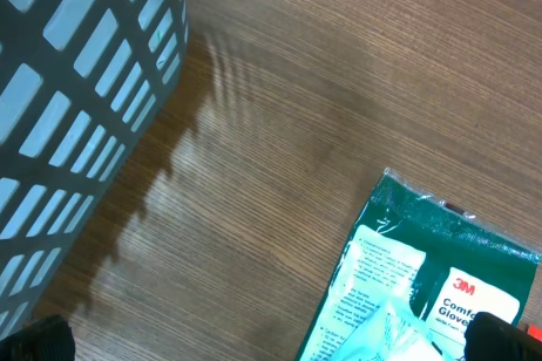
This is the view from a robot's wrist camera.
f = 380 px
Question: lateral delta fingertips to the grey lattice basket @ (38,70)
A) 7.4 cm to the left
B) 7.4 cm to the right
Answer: A

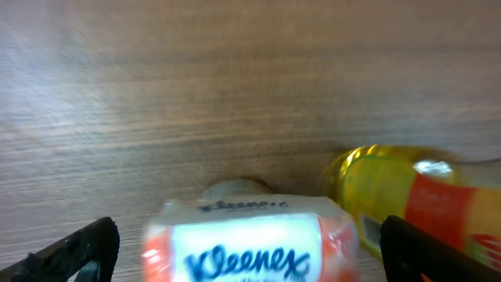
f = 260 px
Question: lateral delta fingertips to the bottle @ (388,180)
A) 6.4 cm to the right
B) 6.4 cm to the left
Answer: A

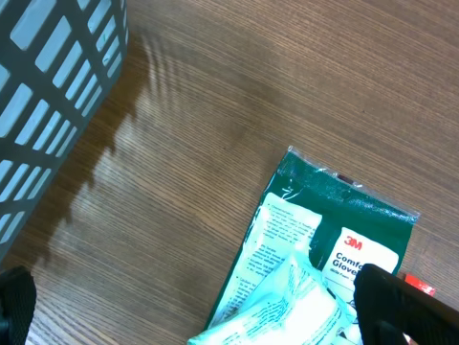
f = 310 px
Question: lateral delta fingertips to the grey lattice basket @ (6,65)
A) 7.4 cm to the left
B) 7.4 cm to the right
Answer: A

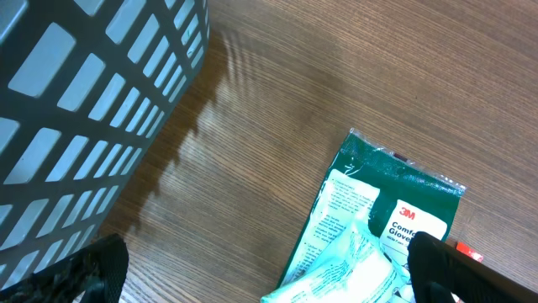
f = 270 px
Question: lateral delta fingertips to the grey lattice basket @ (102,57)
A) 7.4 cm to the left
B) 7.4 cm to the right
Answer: A

